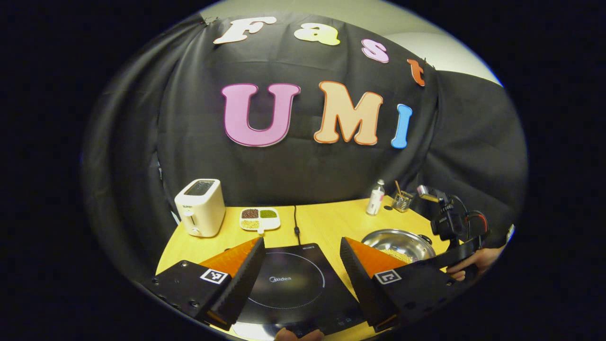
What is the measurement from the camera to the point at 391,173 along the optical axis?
76.4 cm

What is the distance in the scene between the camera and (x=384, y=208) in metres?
0.69

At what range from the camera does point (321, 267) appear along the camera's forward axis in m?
0.30

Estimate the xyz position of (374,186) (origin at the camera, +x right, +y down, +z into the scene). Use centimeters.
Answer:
(39.6, 8.8, 77.7)

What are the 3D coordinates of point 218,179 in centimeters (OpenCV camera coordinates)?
(-38.2, 3.7, 59.9)

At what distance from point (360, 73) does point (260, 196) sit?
801mm

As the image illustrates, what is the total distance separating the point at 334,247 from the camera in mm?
430

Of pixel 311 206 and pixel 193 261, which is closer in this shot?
pixel 193 261

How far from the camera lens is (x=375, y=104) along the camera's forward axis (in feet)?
1.86

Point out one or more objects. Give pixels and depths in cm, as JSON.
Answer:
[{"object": "white divided dish", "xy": [259, 219], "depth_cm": 54.4}]

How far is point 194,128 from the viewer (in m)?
0.49

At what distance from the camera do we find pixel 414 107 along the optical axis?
24.56 inches

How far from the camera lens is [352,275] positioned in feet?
0.29

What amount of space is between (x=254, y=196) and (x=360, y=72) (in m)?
0.82

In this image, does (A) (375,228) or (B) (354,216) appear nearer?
(A) (375,228)

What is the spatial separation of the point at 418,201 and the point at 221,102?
4.603 ft

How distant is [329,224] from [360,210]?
0.654 ft

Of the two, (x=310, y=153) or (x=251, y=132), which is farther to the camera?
(x=310, y=153)
